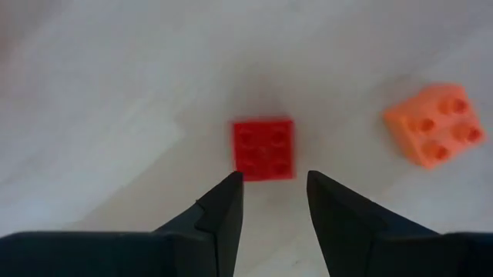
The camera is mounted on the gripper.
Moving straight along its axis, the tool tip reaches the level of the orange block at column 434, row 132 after 1.9 cm.
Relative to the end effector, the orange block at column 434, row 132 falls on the right.
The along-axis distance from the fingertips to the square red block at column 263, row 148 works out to 1.9 cm.
